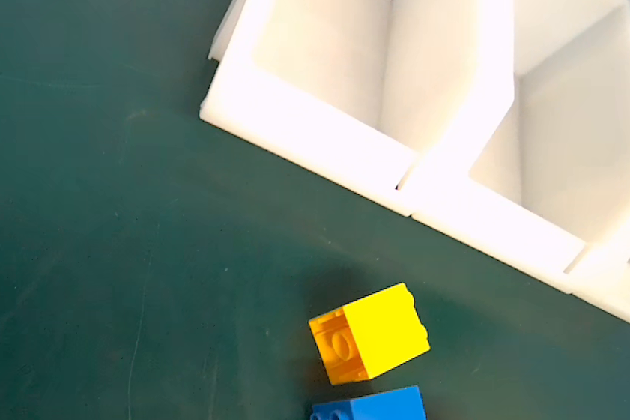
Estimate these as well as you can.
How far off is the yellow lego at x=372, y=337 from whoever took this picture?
Approx. 223 mm.
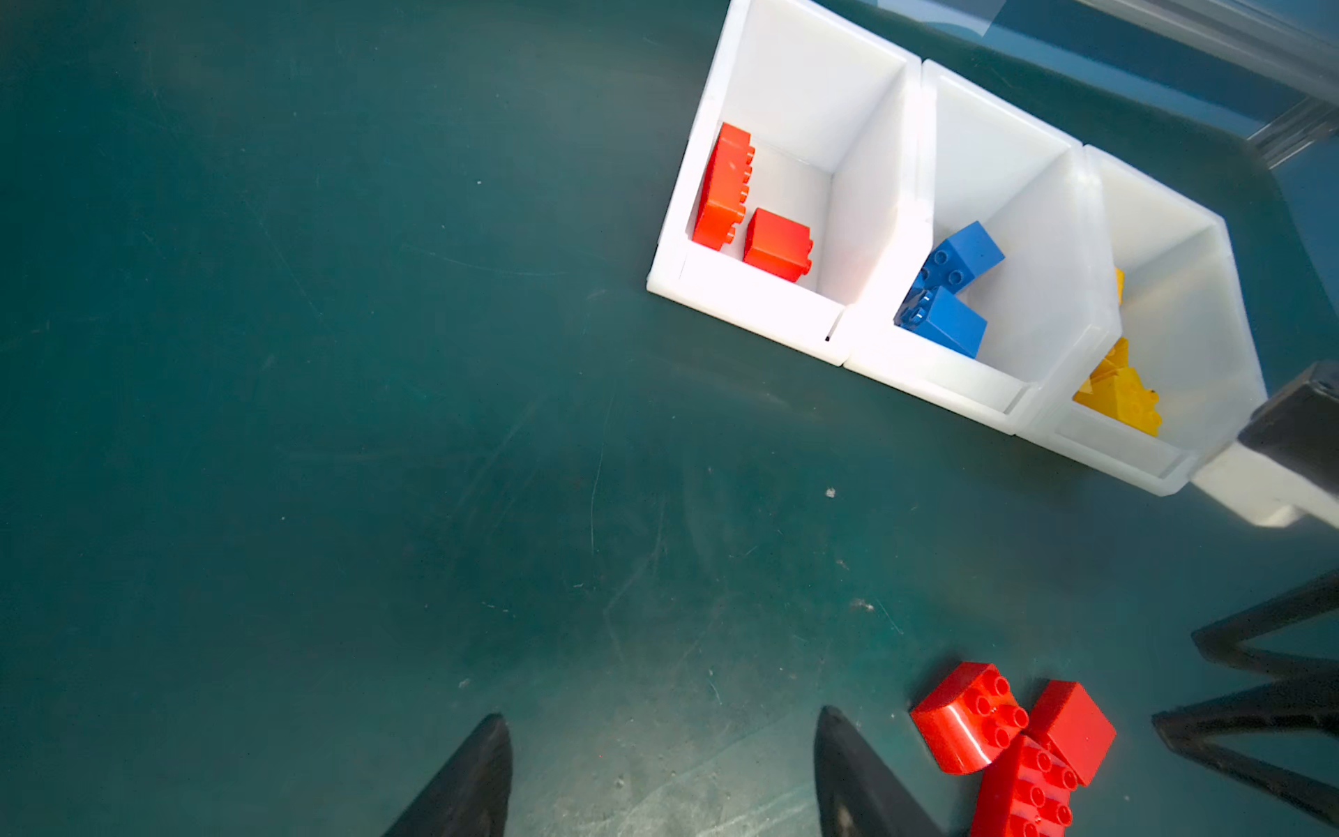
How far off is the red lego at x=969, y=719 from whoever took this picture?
Approx. 231 mm.
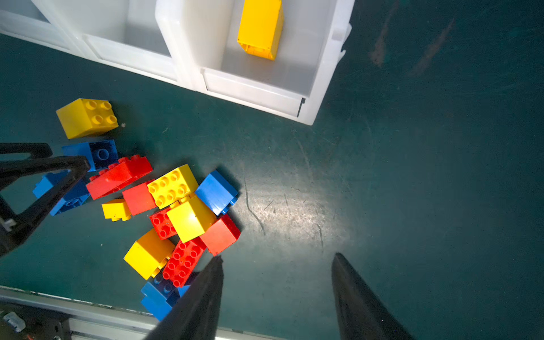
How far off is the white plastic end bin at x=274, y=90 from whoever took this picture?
Approx. 168 mm.
